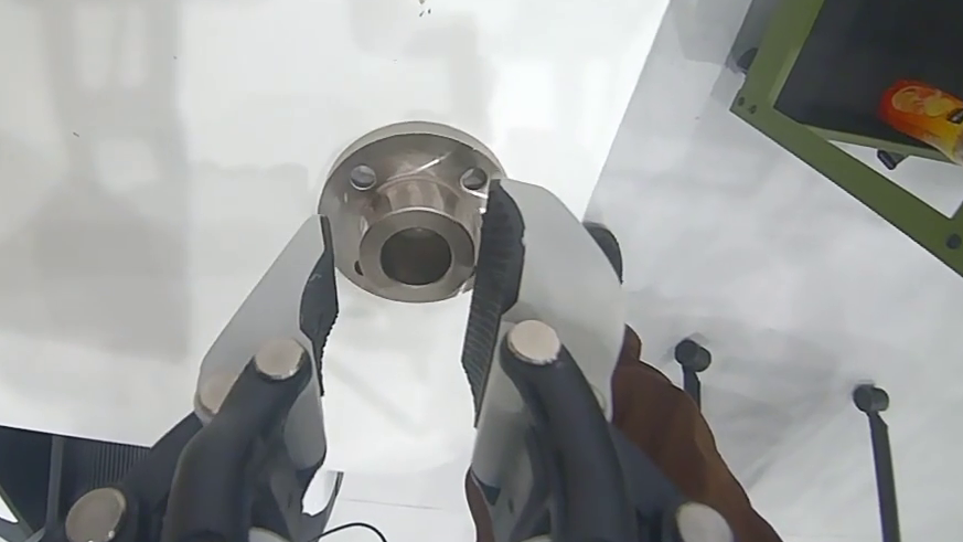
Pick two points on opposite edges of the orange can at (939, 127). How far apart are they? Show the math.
Actual size: about 6.4 cm
Endpoints: (931, 147), (953, 95)
Apparent size = sqrt((953 - 931)^2 + (147 - 95)^2) = 56 px
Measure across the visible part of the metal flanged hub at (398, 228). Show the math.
Actual size: about 4.7 cm
Endpoints: (378, 296), (431, 122)
Apparent size = sqrt((431 - 378)^2 + (296 - 122)^2) = 182 px
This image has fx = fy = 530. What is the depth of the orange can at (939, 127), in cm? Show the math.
Depth = focal length * actual size / apparent size = 530 * 6.4 / 56 = 60.6 cm
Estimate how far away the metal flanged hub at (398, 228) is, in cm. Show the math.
Depth = focal length * actual size / apparent size = 530 * 4.7 / 182 = 13.7 cm
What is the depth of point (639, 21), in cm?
12.6
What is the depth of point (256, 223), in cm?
15.8
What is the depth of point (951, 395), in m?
1.075
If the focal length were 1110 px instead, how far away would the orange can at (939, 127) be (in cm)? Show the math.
Depth = focal length * actual size / apparent size = 1110 * 6.4 / 56 = 126.9 cm
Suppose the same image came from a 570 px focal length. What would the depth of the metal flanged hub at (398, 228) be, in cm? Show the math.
Depth = focal length * actual size / apparent size = 570 * 4.7 / 182 = 14.7 cm
